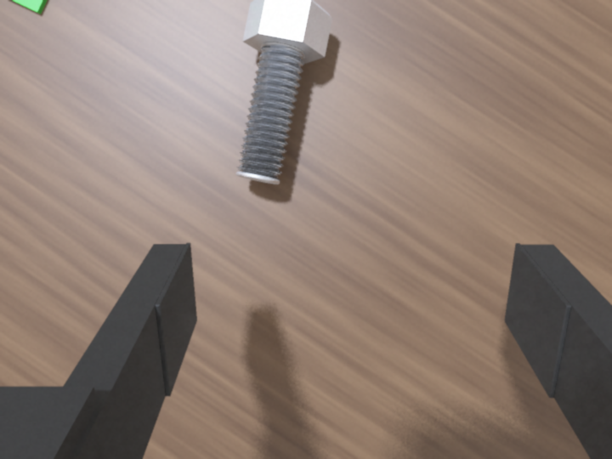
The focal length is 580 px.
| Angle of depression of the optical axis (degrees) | 88 |
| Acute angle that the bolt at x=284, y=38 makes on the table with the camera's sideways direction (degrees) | 79 |
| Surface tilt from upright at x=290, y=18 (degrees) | 90 |
